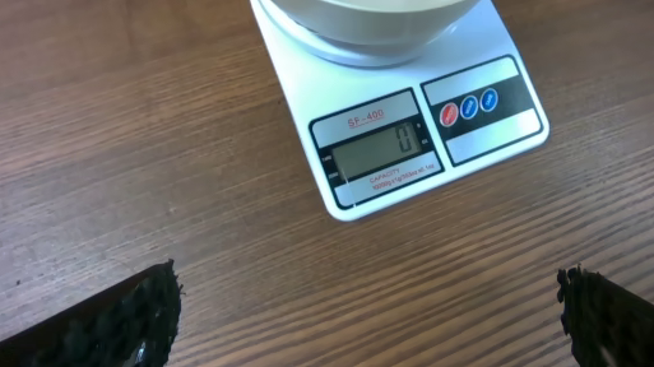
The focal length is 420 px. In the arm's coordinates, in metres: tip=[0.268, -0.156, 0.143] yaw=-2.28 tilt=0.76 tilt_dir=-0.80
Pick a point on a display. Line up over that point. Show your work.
Display: at (389, 144)
Going straight down, the gripper lands at: (353, 279)
Error right in the image ~ 0.017 m
Error up in the image ~ 0.078 m
Image right, in the arm's axes = (cos(yaw), sin(yaw)) = (cos(-2.28), sin(-2.28)) = (-0.651, -0.759)
Image up, in the arm's axes = (-sin(yaw), cos(yaw)) = (0.759, -0.651)
Move = error right * image right + error up * image up = 0.017 * (-0.651, -0.759) + 0.078 * (0.759, -0.651) = (0.048, -0.064) m
Target = tip + move = (0.268, -0.156) + (0.048, -0.064) = (0.316, -0.220) m
Distance to move = sqrt(0.048**2 + (-0.064)**2) = 0.080 m
Lined up already (within 0.02 m)? 0.080 >= 0.02, so no
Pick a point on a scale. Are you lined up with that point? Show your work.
Scale: at (407, 124)
Going straight down, the gripper lands at: (353, 279)
Error right in the image ~ 0.028 m
Error up in the image ~ 0.091 m
Image right, in the arm's axes = (cos(yaw), sin(yaw)) = (cos(-2.28), sin(-2.28)) = (-0.651, -0.759)
Image up, in the arm's axes = (-sin(yaw), cos(yaw)) = (0.759, -0.651)
Move = error right * image right + error up * image up = 0.028 * (-0.651, -0.759) + 0.091 * (0.759, -0.651) = (0.051, -0.080) m
Target = tip + move = (0.268, -0.156) + (0.051, -0.080) = (0.319, -0.236) m
Distance to move = sqrt(0.051**2 + (-0.080)**2) = 0.095 m
Lined up (within 0.02 m)? 0.095 >= 0.02, so no
